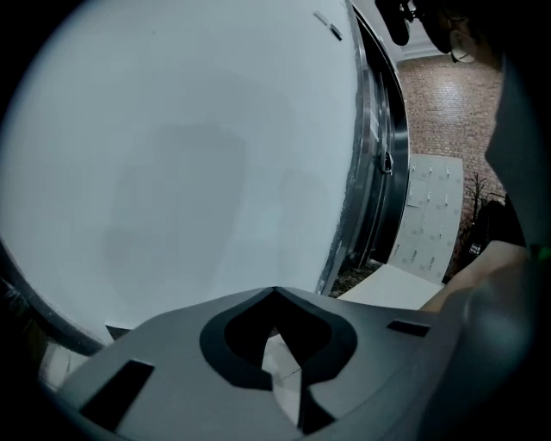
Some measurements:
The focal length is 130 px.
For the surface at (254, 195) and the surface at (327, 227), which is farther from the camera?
the surface at (327, 227)

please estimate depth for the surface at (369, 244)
110.0cm

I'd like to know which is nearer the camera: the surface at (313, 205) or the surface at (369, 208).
the surface at (313, 205)

